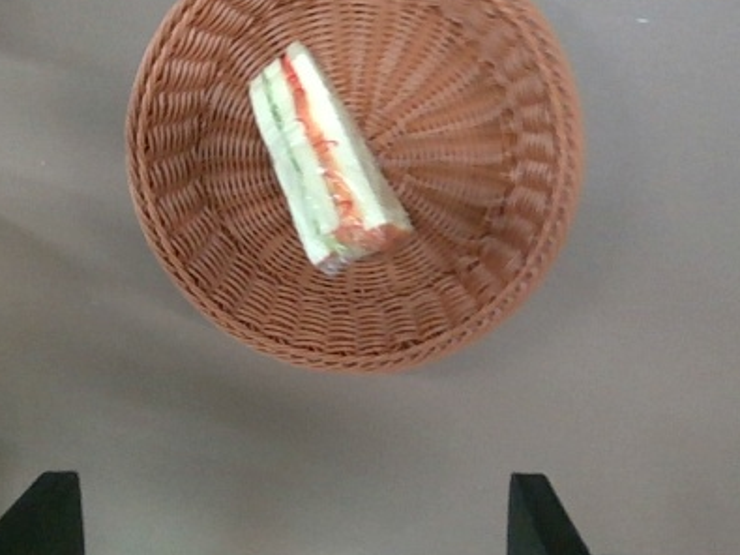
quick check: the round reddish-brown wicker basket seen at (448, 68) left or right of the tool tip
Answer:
right
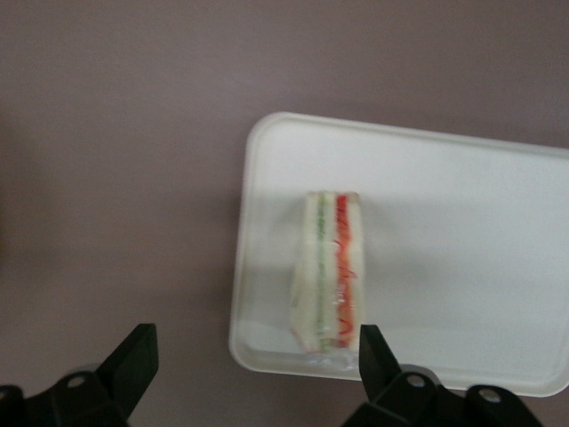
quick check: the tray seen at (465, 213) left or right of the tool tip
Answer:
right
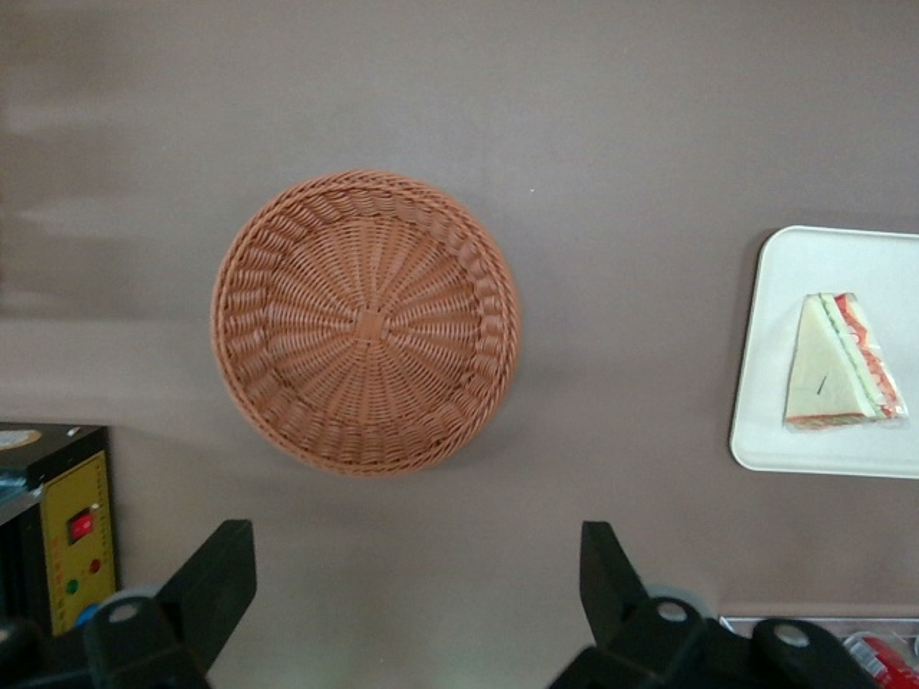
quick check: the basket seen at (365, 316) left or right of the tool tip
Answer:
left
